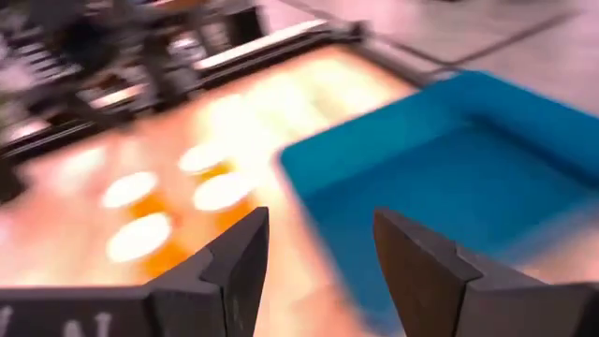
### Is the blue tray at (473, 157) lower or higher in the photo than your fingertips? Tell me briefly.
The blue tray at (473, 157) is higher in the photo.

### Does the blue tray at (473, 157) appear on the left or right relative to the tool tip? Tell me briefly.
The blue tray is positioned to the gripper's right.

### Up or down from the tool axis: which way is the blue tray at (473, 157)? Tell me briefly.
Go down.

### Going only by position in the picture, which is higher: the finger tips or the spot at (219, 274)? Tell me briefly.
In the picture, the finger tips appear higher than the spot at (219, 274).

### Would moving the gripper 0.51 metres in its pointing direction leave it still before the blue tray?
nope

